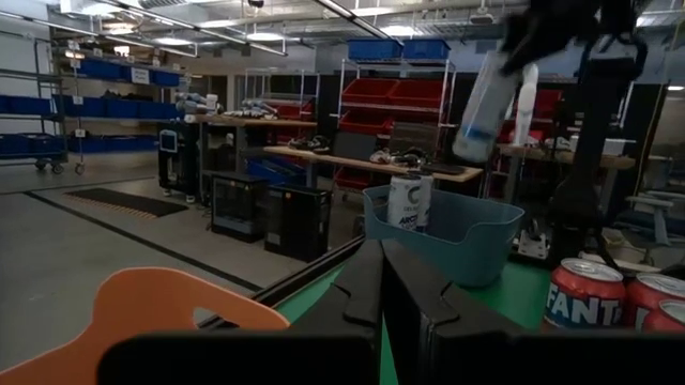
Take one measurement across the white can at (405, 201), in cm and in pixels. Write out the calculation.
Real size: about 5.4 cm
Edges: (389, 199), (419, 203)
Size in the image = sqrt((419 - 389)^2 + (203 - 199)^2) = 30 px
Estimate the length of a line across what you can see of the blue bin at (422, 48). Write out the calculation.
Real size: about 45.1 cm
Edges: (404, 49), (450, 49)
Size in the image = 450 - 404 = 46 px
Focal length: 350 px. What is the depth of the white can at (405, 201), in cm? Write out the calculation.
Depth = focal length * real size / size in the image = 350 * 5.4 / 30 = 63.0 cm
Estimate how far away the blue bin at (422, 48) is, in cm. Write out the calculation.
Depth = focal length * real size / size in the image = 350 * 45.1 / 46 = 343.2 cm
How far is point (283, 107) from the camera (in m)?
4.455
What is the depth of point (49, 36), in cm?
427.6
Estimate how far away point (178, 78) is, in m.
4.835
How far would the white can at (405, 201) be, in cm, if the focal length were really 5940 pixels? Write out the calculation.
Depth = focal length * real size / size in the image = 5940 * 5.4 / 30 = 1069.2 cm
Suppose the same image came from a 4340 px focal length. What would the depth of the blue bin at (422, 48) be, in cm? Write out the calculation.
Depth = focal length * real size / size in the image = 4340 * 45.1 / 46 = 4255.1 cm
